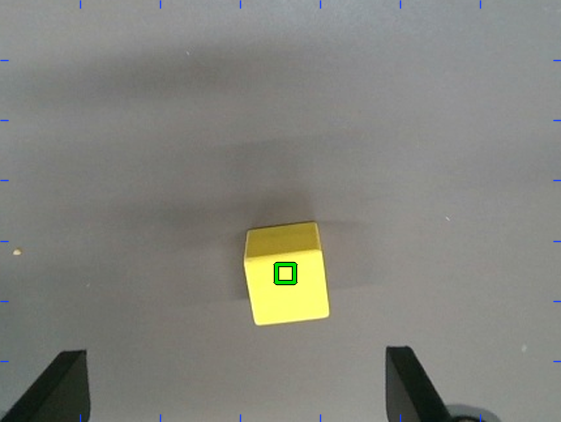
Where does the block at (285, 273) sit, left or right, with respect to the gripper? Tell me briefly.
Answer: That's right.
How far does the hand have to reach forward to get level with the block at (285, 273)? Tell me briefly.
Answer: Approx. 15.4 cm.
